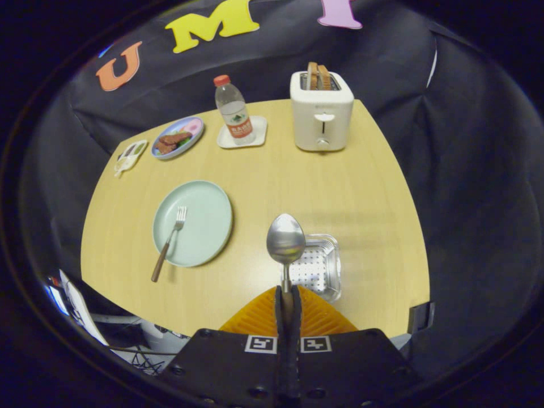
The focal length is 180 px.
> Pixel (439, 227) or pixel (144, 263): which one is nearer the camera?
A: pixel (439, 227)
B: pixel (144, 263)
B
> Give me the range from the camera to pixel (214, 240).
A: 0.754 meters
B: 3.532 meters
C: 1.632 meters
D: 0.349 meters
D
> Please report the distance between the lens and the white toaster at (322, 111).
A: 0.065 meters
B: 0.138 meters
C: 0.293 meters
D: 0.031 meters
C
